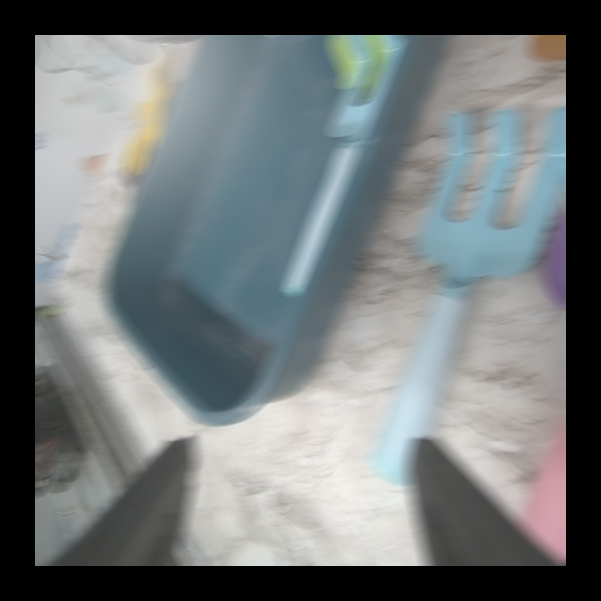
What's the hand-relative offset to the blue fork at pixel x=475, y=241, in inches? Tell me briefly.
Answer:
Move 4.3 inches right, 0.8 inches up and 4.7 inches forward.
